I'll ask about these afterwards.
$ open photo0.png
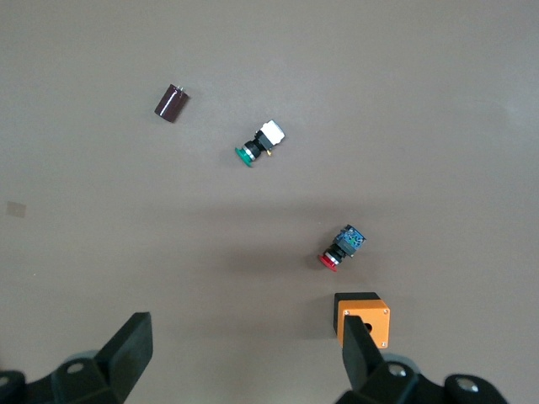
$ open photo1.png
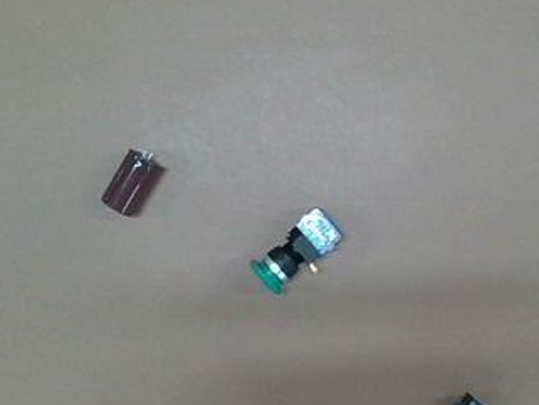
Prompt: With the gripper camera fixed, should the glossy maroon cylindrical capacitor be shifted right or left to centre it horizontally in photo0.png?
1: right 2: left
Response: 1

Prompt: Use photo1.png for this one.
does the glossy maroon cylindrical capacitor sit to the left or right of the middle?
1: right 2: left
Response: 2

